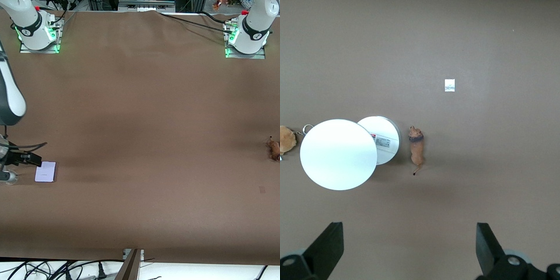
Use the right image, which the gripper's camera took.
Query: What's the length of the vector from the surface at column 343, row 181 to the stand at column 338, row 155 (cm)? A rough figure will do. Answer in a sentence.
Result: The distance from the surface at column 343, row 181 to the stand at column 338, row 155 is 4 centimetres.
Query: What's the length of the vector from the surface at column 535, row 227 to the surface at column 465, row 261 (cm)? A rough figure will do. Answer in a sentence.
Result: The distance from the surface at column 535, row 227 to the surface at column 465, row 261 is 21 centimetres.
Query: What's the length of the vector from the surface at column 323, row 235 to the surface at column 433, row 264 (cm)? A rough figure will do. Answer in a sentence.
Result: The distance from the surface at column 323, row 235 to the surface at column 433, row 264 is 57 centimetres.
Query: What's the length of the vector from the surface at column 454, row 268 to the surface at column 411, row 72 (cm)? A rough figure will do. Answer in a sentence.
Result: The distance from the surface at column 454, row 268 to the surface at column 411, row 72 is 53 centimetres.
